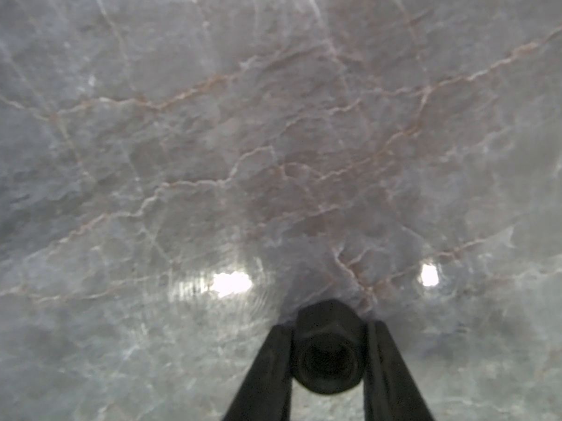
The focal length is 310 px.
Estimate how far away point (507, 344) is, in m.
0.093
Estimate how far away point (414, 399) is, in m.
0.065
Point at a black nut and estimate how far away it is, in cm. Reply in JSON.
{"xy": [329, 331], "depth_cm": 8.3}
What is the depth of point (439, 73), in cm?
7.7
